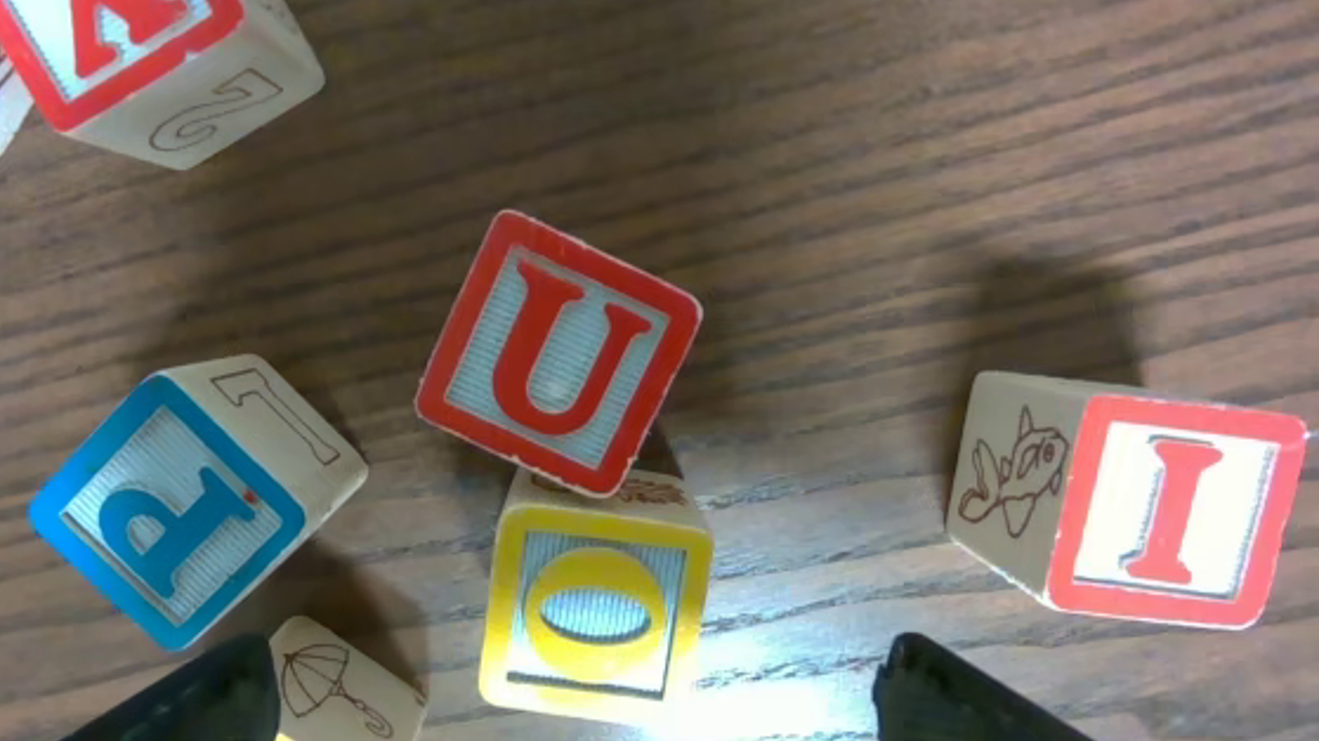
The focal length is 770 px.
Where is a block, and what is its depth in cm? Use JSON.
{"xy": [1121, 487], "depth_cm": 10.1}
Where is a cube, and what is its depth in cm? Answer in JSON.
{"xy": [567, 336], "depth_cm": 10.0}
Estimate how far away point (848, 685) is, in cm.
13.9
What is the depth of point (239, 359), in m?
0.124
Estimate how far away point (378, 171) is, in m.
0.127
